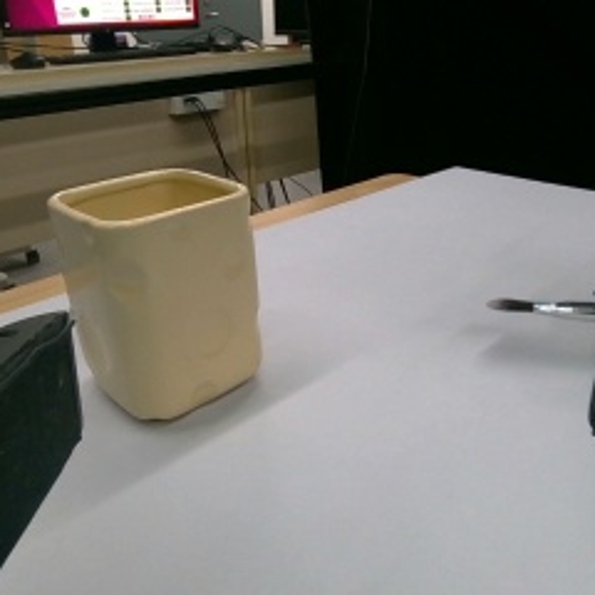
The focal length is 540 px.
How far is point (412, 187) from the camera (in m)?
0.649
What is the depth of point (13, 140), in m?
1.309
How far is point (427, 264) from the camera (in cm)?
44.1
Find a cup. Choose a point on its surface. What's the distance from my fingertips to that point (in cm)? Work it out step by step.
Where the fingertips would meet: pixel (324, 333), depth ≈ 11.4 cm
Cup: pixel (152, 229), depth ≈ 22.6 cm
Forward = object depth - fingertip depth = 22.6 - 11.4 = 11.2 cm
Right of the fingertips ≈ -6.3 cm
Down from the fingertips ≈ -3.6 cm
Distance = sqrt(forward^2 + right^2 + down^2) = sqrt(11.2^2 + (-6.3)^2 + (-3.6)^2) = 13.3 cm
